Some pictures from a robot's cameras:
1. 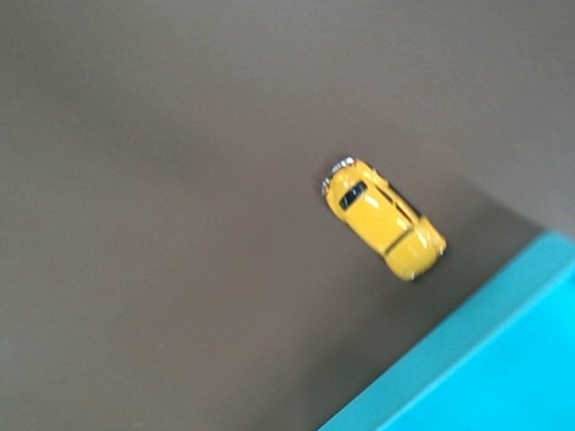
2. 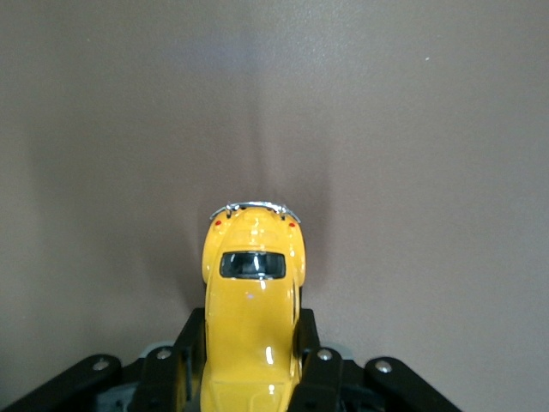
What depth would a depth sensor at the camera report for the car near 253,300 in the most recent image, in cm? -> About 13.5 cm.
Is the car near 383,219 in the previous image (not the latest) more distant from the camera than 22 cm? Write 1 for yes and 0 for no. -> 1
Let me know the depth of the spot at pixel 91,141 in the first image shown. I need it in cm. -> About 45.4 cm.
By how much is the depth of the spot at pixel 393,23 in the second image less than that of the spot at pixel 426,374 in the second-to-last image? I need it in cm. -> 19.0 cm.
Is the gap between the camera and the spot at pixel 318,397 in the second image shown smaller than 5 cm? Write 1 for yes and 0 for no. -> 0
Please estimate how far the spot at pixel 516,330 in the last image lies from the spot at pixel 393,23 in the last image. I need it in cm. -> About 16.8 cm.
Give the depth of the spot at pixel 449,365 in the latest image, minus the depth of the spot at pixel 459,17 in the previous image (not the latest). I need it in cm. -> -20.8 cm.
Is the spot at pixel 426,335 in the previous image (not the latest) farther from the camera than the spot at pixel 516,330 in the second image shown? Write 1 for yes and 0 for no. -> 1
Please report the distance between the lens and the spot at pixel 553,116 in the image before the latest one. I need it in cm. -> About 38.3 cm.
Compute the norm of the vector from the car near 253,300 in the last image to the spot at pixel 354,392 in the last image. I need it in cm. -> About 5.0 cm.
